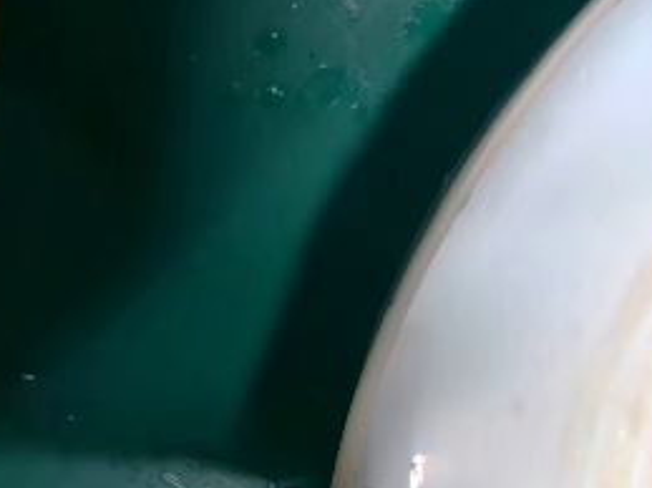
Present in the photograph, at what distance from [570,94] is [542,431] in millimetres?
43

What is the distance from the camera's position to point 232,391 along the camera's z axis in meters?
0.100

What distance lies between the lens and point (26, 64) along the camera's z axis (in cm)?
8.4

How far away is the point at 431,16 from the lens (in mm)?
88

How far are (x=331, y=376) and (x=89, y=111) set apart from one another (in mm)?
42

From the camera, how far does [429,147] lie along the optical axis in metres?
0.092

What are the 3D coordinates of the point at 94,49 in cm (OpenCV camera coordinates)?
(-2.4, -2.0, 8.5)

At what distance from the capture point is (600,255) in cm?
9.8

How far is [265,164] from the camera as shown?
9.1 cm

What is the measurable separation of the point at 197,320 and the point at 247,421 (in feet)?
0.049

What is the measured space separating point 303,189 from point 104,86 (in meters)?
0.024

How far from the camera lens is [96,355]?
0.314 ft

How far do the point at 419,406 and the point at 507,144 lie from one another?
3.3 centimetres

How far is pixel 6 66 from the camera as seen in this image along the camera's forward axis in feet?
0.275

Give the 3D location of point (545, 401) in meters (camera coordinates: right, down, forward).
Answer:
(0.028, 0.020, 0.103)

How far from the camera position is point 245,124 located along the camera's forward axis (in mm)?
90

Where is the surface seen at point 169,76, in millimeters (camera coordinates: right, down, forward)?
(-17, -18, 87)
